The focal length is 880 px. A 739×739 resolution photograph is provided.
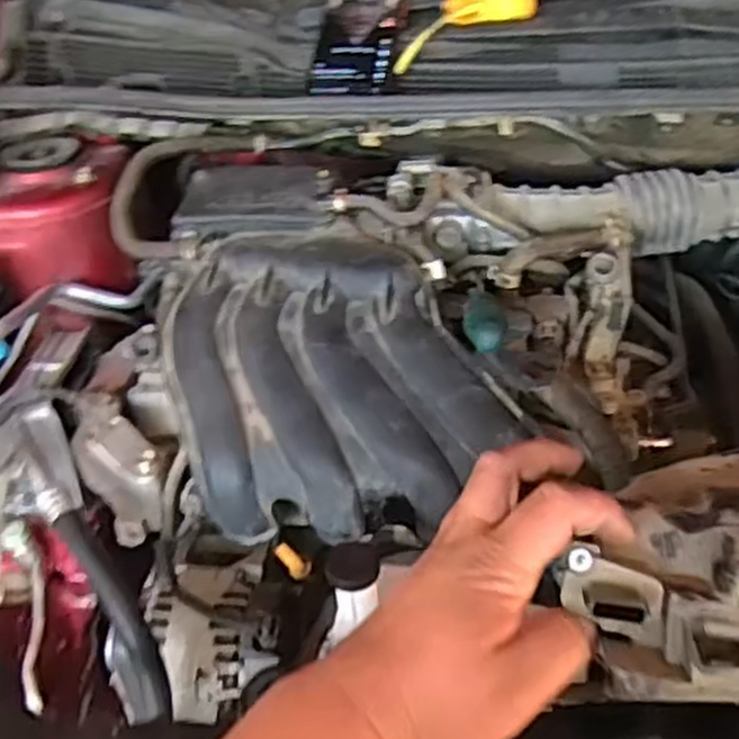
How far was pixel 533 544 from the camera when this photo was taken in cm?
40.6

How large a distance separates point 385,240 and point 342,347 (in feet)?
0.411

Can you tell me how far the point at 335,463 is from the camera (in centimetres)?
70.3

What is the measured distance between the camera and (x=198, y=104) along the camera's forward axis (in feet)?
2.700

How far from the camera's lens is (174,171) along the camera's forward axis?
100.5 cm

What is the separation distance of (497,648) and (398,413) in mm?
329

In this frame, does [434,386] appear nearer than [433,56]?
Yes

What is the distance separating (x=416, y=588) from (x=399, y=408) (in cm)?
30.4

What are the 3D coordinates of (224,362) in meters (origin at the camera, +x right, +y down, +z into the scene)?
(-0.121, -0.006, 0.746)

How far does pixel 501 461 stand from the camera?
44.3 centimetres

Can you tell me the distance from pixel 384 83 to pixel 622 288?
292 mm

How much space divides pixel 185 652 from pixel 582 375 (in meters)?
0.406

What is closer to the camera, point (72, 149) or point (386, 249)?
point (386, 249)

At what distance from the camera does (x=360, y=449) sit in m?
0.702

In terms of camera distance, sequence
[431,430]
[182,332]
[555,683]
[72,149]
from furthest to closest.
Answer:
[72,149] → [182,332] → [431,430] → [555,683]

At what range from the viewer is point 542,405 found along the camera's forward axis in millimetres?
703

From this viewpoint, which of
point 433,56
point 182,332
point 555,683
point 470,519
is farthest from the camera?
point 433,56

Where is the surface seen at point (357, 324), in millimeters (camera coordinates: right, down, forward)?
(-10, -38, 750)

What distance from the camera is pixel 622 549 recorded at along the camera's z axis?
1.373 ft

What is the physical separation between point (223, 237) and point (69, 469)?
10.46 inches

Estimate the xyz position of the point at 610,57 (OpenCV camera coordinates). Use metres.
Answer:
(0.220, -0.285, 0.802)

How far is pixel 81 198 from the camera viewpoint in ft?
3.110

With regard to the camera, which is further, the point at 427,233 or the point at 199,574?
the point at 427,233
